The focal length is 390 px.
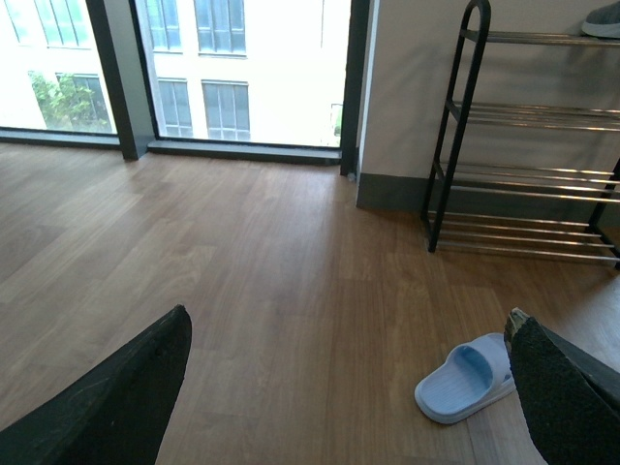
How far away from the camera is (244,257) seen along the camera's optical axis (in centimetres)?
100.5

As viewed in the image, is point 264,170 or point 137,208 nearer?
point 137,208

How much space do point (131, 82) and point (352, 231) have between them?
106.6 centimetres

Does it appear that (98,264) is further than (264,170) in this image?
No

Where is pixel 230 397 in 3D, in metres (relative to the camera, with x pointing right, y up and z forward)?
(-0.135, -0.271, 0.655)

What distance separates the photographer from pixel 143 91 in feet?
5.119

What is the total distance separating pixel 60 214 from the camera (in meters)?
1.192

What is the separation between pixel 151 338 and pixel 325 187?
131.2 centimetres

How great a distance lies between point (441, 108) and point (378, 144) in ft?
0.651

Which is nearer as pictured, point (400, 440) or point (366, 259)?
point (400, 440)

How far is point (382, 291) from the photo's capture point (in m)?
0.892

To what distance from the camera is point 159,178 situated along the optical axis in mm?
1430

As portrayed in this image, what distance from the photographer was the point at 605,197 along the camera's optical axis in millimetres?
1101

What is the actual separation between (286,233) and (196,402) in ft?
1.810

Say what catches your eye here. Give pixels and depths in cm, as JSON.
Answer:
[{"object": "floor", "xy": [272, 292], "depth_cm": 88.7}]

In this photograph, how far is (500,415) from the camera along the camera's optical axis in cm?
63.6

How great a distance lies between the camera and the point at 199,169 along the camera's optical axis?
4.975 feet

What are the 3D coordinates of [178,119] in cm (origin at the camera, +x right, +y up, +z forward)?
(-59.9, 54.4, 176.5)
